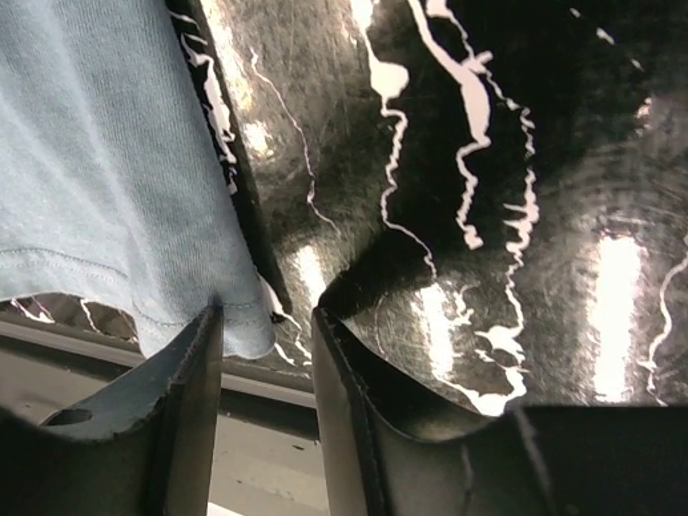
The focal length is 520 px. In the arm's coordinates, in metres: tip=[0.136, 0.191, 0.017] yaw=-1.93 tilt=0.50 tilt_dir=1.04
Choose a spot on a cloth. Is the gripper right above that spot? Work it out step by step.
Cloth: at (28, 150)
Where the gripper would land: (265, 320)
Error right in the picture ≈ -0.077 m
Error up in the picture ≈ 0.035 m
Picture right, in the arm's axes = (cos(yaw), sin(yaw)) = (cos(-1.93), sin(-1.93)) = (-0.352, -0.936)
Picture up, in the arm's axes = (-sin(yaw), cos(yaw)) = (0.936, -0.352)
Move = error right · picture right + error up · picture up = -0.077 · (-0.352, -0.936) + 0.035 · (0.936, -0.352) = (0.060, 0.060) m
New position = tip + move = (0.136, 0.191) + (0.060, 0.060) = (0.196, 0.251) m
Distance to move = √(0.060² + 0.060²) = 0.085 m
Lined up (within 0.02 m)? 0.085 ≥ 0.02, so no
